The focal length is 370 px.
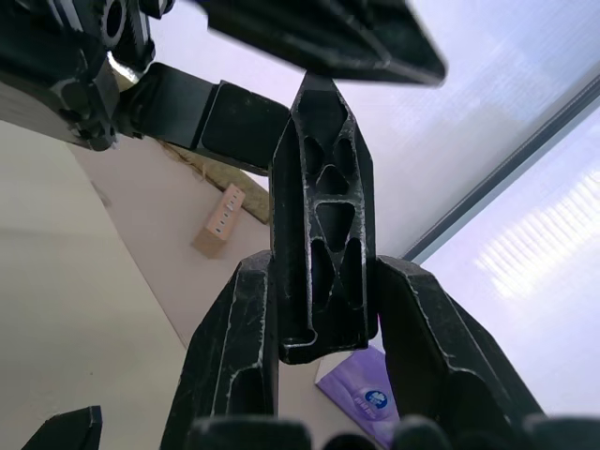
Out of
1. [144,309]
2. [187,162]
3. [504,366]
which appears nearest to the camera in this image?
[504,366]

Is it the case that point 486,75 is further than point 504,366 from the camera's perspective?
Yes

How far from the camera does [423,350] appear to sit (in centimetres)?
6.6

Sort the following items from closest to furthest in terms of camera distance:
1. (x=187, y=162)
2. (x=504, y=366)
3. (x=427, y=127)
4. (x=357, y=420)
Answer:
(x=504, y=366) → (x=357, y=420) → (x=187, y=162) → (x=427, y=127)

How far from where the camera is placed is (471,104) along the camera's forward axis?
32.23 inches

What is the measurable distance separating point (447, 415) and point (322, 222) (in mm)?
50

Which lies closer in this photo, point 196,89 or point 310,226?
point 310,226

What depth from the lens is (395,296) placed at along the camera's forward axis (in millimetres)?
81

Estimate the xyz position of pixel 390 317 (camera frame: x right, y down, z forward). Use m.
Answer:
(0.019, 0.021, 0.084)

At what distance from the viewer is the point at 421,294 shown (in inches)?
2.90

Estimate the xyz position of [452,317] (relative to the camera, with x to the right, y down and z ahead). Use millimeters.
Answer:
(27, 18, 68)

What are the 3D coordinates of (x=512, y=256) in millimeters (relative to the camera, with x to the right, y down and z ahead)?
(432, 71, 770)

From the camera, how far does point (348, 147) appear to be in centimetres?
9.8

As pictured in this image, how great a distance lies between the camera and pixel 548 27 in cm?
76.2

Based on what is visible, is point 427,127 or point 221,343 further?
point 427,127

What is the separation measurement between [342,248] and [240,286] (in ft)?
0.094

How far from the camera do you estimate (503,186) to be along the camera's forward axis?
79.8 cm

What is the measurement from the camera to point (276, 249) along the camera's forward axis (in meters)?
0.093

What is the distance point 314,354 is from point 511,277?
80.5 cm

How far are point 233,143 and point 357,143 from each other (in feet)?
0.167

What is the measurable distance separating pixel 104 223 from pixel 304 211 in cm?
34.6

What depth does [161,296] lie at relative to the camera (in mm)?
355

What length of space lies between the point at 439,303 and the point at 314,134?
0.170 ft
